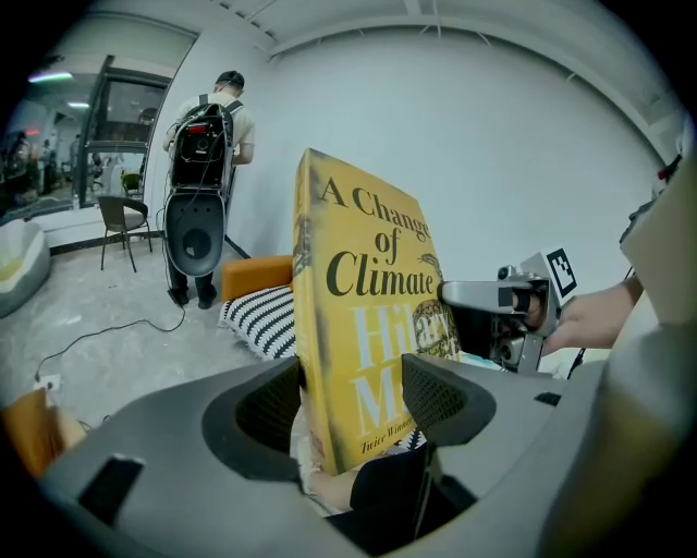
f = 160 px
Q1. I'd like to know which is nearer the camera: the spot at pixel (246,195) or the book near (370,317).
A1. book near (370,317)

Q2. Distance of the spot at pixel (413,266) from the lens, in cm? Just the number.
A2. 12.1

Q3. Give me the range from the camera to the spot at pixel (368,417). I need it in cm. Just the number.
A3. 8.2

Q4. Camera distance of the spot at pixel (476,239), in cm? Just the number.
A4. 62.6

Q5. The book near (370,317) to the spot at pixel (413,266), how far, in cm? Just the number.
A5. 5.3

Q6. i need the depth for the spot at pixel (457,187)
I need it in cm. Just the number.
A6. 62.9

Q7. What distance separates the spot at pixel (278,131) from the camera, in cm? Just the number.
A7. 109.7

